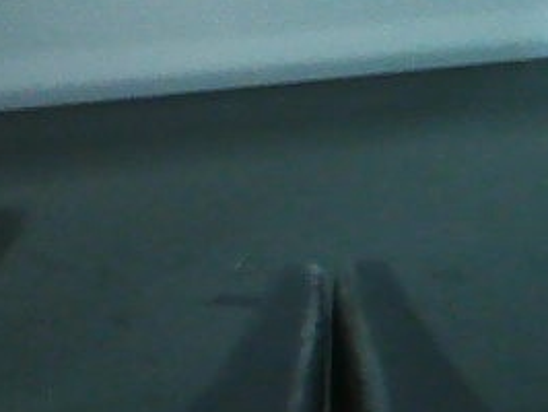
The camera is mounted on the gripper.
I need to know which of the spot at pixel (x=421, y=38) and the spot at pixel (x=163, y=178) is farther from the camera.

Given the spot at pixel (x=421, y=38) and the spot at pixel (x=163, y=178), the farther one from the lens is the spot at pixel (x=421, y=38).

I wonder if the spot at pixel (x=75, y=60) is further away from the camera than the spot at pixel (x=93, y=235).

Yes.

Compute the norm of the vector from the spot at pixel (x=421, y=38) to the spot at pixel (x=163, y=178).

The spot at pixel (x=163, y=178) lies at a distance from the spot at pixel (x=421, y=38) of about 0.336 m.

